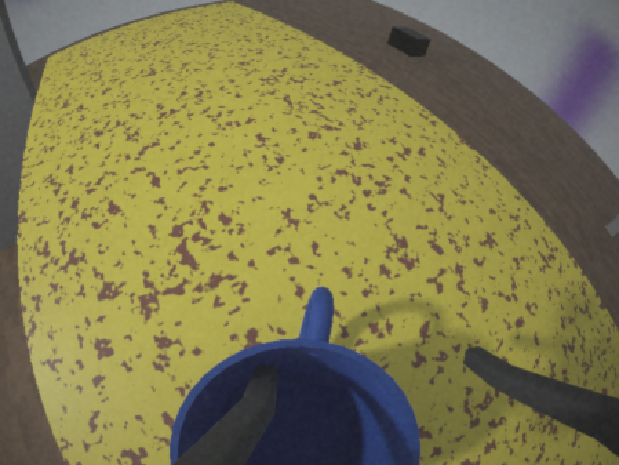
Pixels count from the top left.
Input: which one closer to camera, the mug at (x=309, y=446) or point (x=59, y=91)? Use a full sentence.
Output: Between the mug at (x=309, y=446) and point (x=59, y=91), the one closer to the camera is the mug at (x=309, y=446).
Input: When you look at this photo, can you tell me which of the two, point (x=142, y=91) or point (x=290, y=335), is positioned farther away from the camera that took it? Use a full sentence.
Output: From the camera's viewpoint, the farther of point (x=142, y=91) and point (x=290, y=335) is point (x=142, y=91).
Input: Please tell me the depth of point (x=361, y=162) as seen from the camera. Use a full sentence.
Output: Looking through the camera, point (x=361, y=162) is about 29.5 centimeters away.
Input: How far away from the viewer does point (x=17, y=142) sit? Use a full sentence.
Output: The distance from the camera to point (x=17, y=142) is 63.1 centimeters.
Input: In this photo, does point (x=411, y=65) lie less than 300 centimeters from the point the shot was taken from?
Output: yes
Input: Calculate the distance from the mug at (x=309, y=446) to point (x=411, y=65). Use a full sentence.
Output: The actual distance between the mug at (x=309, y=446) and point (x=411, y=65) is close to 288.1 centimeters.
